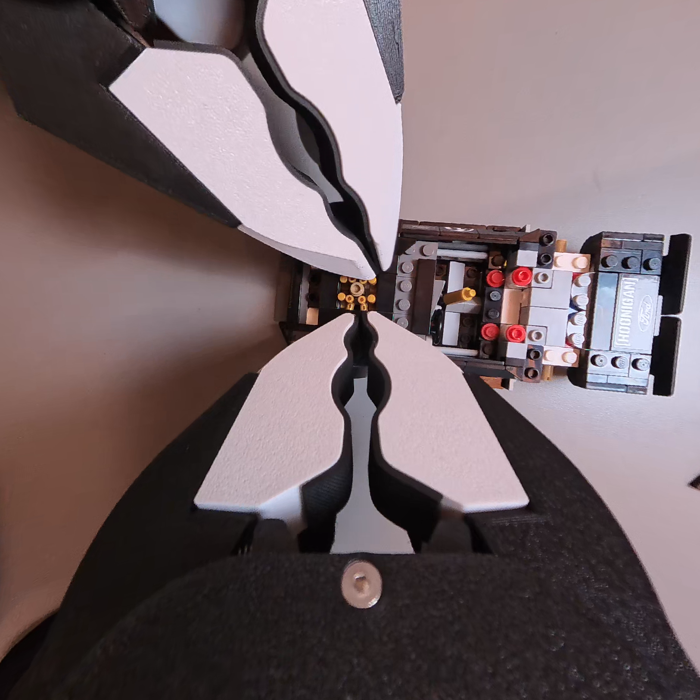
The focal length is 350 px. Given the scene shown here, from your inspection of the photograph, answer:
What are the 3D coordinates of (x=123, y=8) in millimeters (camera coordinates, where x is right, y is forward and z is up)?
(-46, 72, 71)

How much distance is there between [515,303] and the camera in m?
0.15

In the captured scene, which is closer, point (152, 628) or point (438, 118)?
point (152, 628)

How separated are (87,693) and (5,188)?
0.811 ft

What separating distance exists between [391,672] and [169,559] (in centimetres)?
3.8

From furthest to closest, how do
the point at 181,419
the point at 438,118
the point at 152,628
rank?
the point at 181,419 > the point at 438,118 > the point at 152,628

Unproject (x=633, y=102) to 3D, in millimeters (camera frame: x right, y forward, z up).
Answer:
(136, 157, 118)

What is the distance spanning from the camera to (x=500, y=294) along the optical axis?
0.15 meters

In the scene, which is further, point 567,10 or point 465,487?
point 567,10

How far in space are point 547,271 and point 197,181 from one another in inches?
5.27

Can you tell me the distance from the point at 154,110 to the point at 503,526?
116 millimetres

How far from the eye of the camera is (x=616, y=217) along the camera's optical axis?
0.528 ft

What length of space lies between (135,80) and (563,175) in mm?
176

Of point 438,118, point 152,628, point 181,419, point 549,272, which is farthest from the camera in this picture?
point 181,419

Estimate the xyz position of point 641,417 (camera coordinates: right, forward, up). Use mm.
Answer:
(143, 165, -33)

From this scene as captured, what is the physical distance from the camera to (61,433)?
19.5 cm

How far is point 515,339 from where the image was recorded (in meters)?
0.14

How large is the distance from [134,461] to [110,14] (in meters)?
0.19

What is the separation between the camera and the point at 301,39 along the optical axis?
0.272 feet

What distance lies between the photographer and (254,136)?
3.61 inches

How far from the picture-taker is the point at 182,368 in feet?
0.61

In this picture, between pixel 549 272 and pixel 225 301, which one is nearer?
pixel 549 272

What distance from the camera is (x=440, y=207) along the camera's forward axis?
169 mm
